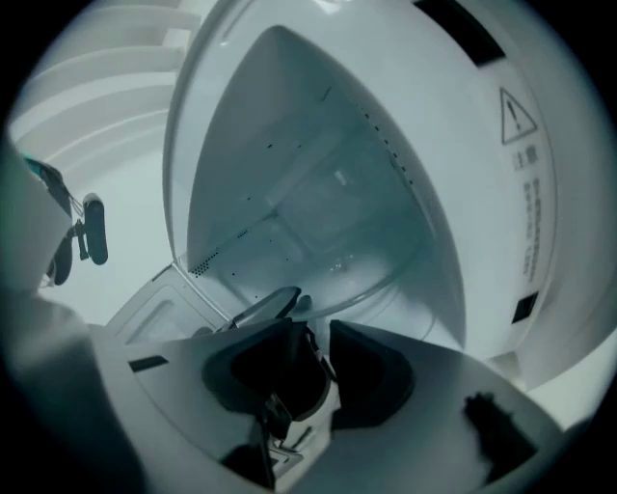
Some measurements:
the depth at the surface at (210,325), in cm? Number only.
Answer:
20.4
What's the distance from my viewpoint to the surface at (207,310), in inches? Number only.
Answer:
8.1
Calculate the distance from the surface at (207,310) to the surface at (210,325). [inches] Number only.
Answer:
1.1
